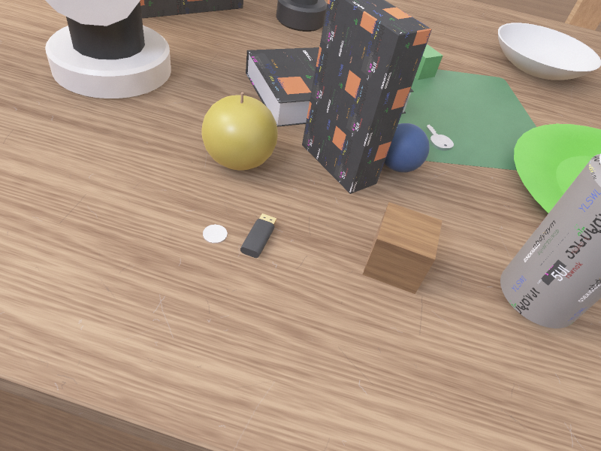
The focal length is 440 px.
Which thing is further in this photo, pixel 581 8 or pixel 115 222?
pixel 581 8

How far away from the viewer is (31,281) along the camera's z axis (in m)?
0.330

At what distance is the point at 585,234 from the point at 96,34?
0.490 m

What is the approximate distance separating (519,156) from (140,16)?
1.512 ft

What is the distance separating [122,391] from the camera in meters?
0.286

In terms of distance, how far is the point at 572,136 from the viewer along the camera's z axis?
0.570 m

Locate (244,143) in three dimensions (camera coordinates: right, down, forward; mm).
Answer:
(-51, -74, 404)

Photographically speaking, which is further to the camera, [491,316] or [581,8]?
[581,8]

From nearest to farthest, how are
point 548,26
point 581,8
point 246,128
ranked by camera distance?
1. point 246,128
2. point 548,26
3. point 581,8

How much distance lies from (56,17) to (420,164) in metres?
0.534

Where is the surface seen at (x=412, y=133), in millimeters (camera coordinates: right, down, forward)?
(114, -93, 449)

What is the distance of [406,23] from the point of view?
1.139 ft

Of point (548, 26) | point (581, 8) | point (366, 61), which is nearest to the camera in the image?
point (366, 61)

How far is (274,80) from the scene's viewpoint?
519 millimetres

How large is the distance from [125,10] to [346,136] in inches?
10.00

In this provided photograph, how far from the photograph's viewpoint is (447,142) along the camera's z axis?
533mm

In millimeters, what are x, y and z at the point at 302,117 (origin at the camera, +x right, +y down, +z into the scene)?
(2, -125, 516)

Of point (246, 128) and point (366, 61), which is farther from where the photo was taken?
point (246, 128)

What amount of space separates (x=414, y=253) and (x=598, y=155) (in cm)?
14.2

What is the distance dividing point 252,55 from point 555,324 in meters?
0.440

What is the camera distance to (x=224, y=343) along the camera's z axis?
0.319 meters

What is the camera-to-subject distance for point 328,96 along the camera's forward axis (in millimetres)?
425

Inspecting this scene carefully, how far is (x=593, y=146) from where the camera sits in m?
0.565
